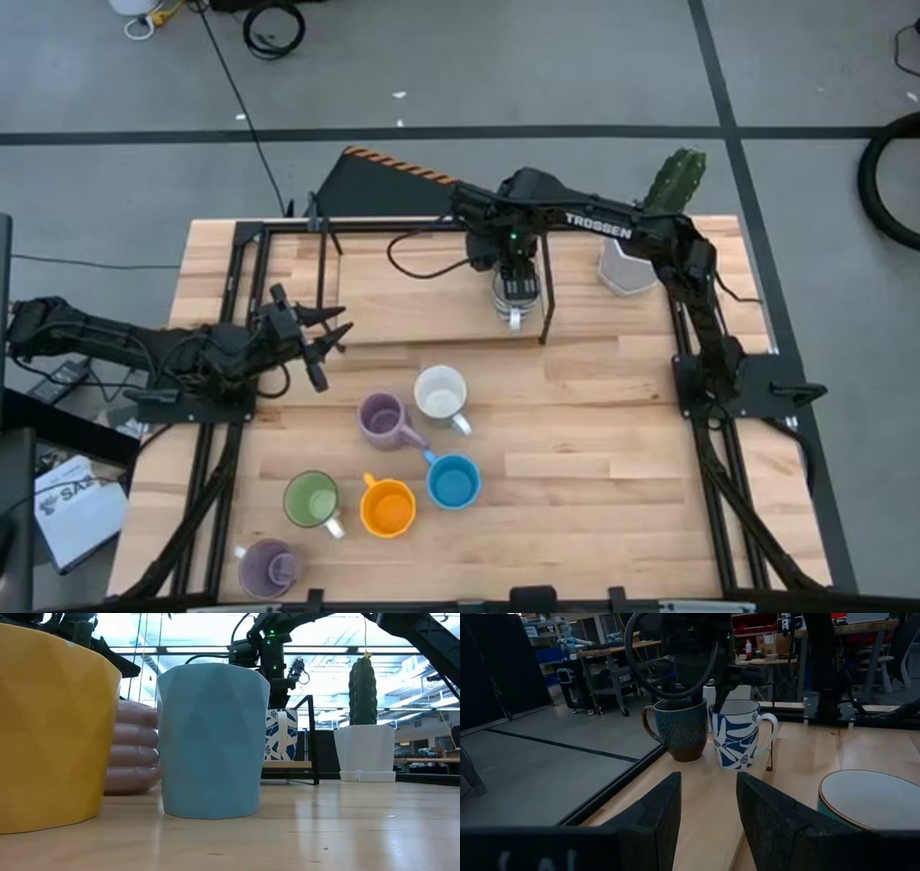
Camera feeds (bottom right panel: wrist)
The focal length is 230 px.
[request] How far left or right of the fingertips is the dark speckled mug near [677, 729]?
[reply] That's 1.4in left.
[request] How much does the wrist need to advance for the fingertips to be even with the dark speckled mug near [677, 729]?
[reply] The dark speckled mug near [677, 729] is 11.7in ahead.
